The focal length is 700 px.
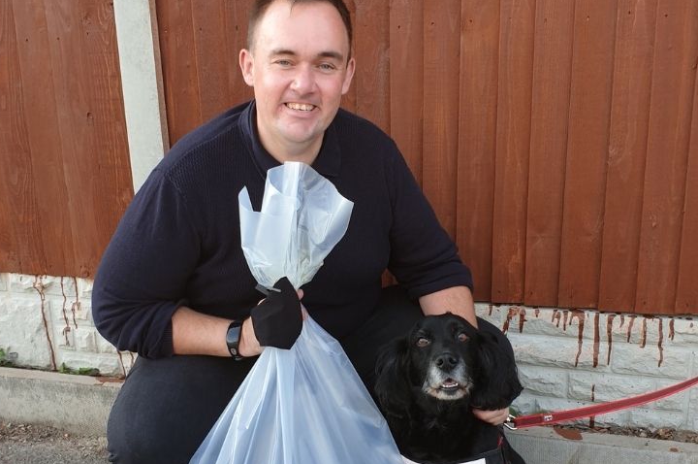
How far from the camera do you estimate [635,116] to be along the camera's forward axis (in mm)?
2560

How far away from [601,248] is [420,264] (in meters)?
0.76

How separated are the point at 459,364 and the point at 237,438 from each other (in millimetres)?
667

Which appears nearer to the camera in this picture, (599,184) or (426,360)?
(426,360)

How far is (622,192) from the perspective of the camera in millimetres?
2629

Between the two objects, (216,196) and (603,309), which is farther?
(603,309)

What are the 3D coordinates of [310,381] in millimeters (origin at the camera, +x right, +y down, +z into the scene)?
(-110, 427, 1988)

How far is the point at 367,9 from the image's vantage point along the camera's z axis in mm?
2772

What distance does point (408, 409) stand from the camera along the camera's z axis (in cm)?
216

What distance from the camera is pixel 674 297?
2662 millimetres

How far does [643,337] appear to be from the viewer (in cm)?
271

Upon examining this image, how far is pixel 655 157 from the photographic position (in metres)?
2.57

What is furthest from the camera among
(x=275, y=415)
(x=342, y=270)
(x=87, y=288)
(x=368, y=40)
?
(x=87, y=288)

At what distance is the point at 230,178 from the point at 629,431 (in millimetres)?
1922

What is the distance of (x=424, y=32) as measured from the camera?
2730mm

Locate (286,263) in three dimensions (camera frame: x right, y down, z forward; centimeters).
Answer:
(-17, 9, 192)

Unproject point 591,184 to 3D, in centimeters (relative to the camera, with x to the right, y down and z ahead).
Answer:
(93, -18, 266)

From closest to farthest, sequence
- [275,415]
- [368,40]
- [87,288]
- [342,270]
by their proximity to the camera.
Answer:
[275,415]
[342,270]
[368,40]
[87,288]

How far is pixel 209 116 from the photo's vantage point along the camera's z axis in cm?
306

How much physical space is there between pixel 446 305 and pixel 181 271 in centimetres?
90

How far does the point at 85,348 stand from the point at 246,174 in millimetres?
1777

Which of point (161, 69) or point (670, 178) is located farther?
point (161, 69)

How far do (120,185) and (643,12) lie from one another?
7.56 ft
